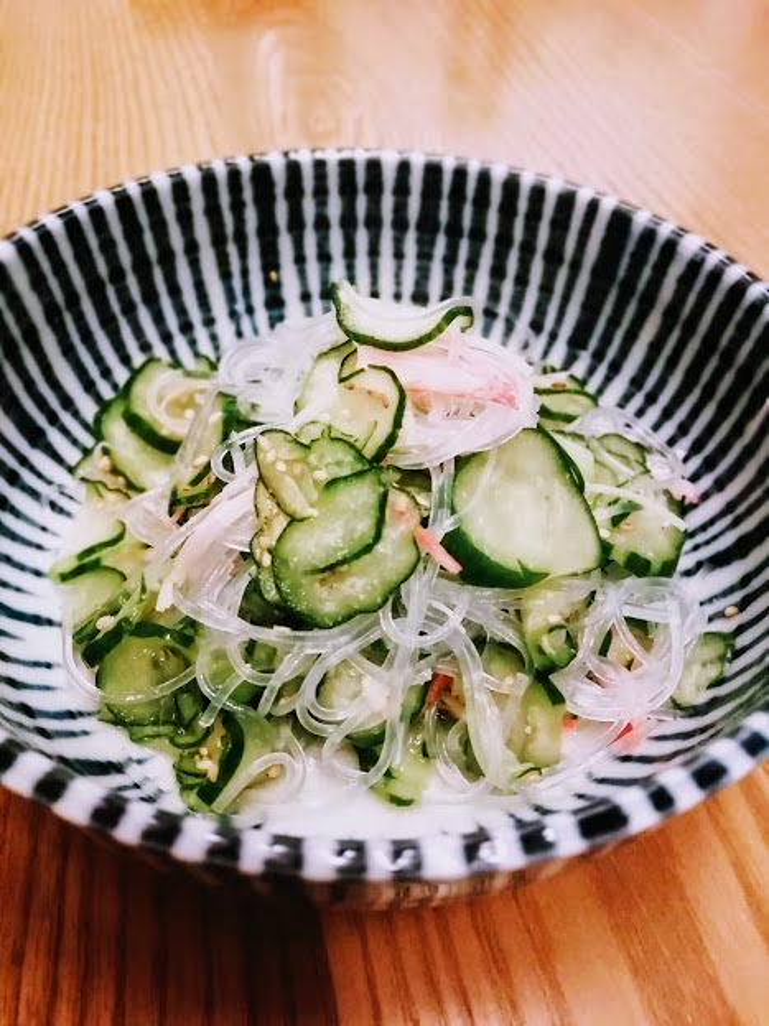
What's the depth to the sliced cucumber with green skin seen at (x=521, y=516)? Roughly is fine.
24 centimeters

Planning a pinch grasp: is the sliced cucumber with green skin seen at (x=521, y=516) narrower than the 5.7 centimeters finger gap? Return a boolean.
true

